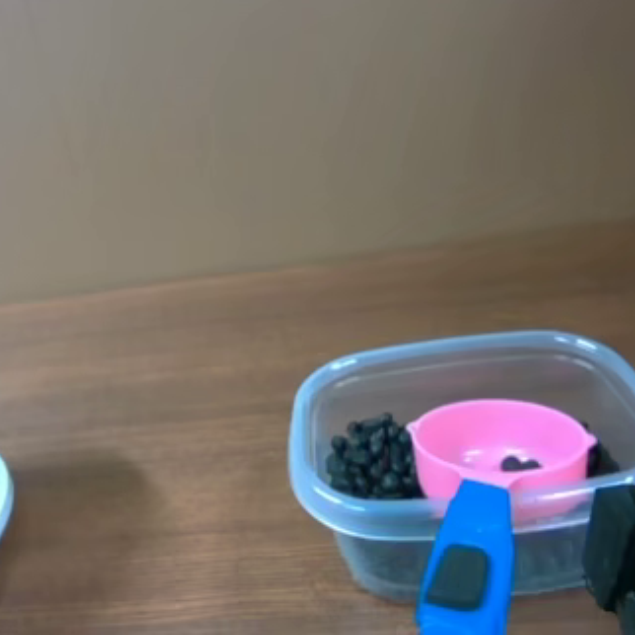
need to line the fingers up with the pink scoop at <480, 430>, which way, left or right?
right

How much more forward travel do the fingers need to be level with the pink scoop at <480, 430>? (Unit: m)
0.179

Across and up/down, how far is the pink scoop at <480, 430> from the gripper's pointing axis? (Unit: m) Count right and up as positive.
(0.088, -0.124)

